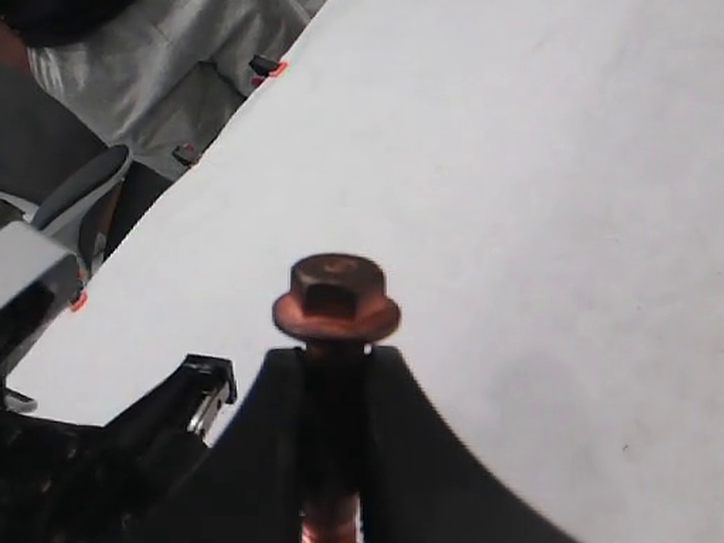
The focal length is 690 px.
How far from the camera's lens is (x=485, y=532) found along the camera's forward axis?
7.6cm

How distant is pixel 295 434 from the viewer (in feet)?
0.323

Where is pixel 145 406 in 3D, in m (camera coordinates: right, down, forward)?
(-0.057, 0.035, 0.186)

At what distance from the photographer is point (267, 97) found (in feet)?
2.102

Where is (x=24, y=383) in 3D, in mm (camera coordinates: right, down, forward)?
(-272, 90, 564)

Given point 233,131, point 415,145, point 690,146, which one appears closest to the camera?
point 690,146

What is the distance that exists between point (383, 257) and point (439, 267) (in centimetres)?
4.3

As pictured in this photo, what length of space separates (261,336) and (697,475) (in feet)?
0.830

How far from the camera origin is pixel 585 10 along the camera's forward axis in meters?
0.445

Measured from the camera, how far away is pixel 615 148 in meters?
0.361

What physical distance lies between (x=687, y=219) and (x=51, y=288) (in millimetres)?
264

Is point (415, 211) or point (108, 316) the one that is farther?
point (108, 316)

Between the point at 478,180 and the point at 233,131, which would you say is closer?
the point at 478,180

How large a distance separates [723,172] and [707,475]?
0.456 feet

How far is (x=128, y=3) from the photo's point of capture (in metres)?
0.768

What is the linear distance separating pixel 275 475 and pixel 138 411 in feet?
0.366

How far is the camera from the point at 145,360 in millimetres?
487

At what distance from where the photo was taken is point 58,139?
42.20 inches

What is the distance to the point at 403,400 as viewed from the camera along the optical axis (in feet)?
0.341

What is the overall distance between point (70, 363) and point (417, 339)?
1.037 ft

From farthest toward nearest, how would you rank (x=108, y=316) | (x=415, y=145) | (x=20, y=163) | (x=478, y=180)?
1. (x=20, y=163)
2. (x=108, y=316)
3. (x=415, y=145)
4. (x=478, y=180)

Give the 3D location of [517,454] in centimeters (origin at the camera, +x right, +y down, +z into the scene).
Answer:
(6.3, 7.4, 29.4)
